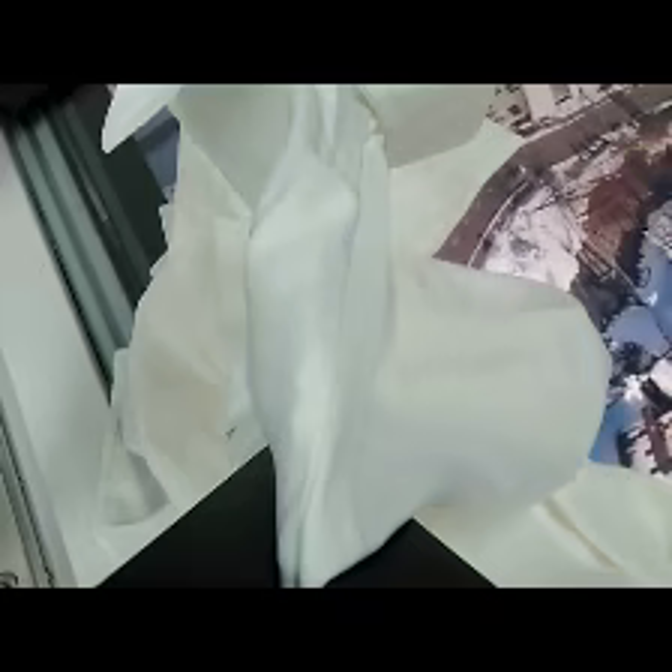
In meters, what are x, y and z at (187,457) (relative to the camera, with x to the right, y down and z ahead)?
(-0.069, 0.056, 0.455)

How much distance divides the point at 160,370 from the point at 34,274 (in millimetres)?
175

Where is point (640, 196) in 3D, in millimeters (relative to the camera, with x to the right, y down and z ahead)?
(244, -124, 483)

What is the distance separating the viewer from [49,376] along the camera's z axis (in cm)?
52.3

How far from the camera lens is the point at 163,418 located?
46.4 centimetres

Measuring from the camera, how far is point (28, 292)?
22.06 inches

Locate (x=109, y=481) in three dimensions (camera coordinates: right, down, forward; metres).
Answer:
(-0.126, 0.075, 0.477)

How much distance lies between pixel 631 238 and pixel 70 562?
0.437 m

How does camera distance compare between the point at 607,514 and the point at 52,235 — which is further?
the point at 52,235

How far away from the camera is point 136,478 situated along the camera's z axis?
474 mm

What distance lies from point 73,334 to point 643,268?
0.413m

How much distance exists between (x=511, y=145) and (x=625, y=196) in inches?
3.49

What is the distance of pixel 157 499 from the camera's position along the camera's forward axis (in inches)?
18.27

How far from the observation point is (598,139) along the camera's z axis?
506 millimetres

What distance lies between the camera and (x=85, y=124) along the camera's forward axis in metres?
0.633

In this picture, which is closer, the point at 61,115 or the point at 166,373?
the point at 166,373

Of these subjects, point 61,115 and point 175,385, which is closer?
point 175,385

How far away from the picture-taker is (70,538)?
1.523 ft

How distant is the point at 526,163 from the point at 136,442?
1.136 feet

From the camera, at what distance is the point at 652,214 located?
0.476 meters

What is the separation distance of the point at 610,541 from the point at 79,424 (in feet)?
1.169
